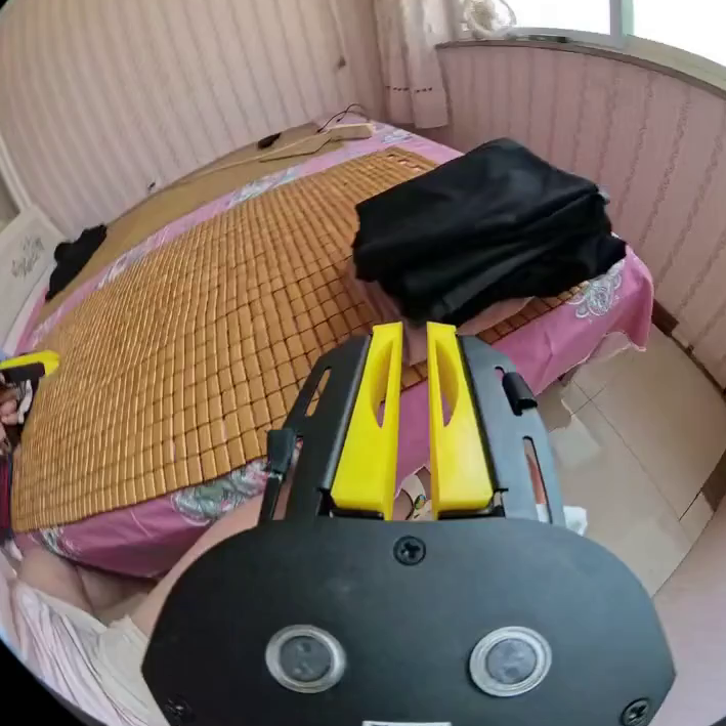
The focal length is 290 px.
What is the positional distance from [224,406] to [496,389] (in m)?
0.330

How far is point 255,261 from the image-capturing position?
0.499 metres

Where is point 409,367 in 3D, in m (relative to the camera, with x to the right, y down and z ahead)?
(0.048, 0.004, 0.300)

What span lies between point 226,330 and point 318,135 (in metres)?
1.048

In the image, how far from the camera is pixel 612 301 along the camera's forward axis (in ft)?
0.956

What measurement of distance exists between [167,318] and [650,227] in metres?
1.275

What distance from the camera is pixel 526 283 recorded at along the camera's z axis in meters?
0.221

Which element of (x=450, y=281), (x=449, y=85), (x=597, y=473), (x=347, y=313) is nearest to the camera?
(x=450, y=281)

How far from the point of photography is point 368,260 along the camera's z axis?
0.245 metres

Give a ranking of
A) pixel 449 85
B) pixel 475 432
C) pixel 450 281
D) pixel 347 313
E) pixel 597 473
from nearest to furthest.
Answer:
1. pixel 475 432
2. pixel 450 281
3. pixel 347 313
4. pixel 597 473
5. pixel 449 85

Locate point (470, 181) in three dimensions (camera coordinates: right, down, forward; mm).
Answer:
(114, -200, 262)

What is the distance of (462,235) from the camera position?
0.215m

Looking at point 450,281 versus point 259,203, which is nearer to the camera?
point 450,281

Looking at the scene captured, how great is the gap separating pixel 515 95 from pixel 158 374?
1.365 meters

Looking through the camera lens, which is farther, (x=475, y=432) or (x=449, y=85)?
(x=449, y=85)

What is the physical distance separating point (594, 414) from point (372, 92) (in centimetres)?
193.3

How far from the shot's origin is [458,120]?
1.053 m

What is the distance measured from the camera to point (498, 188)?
236mm

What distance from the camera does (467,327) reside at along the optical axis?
0.871ft

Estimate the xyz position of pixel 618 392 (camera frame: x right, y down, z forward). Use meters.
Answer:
(0.723, 0.110, 0.611)

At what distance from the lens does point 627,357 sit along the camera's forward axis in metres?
0.651

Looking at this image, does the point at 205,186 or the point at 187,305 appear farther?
the point at 205,186

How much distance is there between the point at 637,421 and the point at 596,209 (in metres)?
0.729
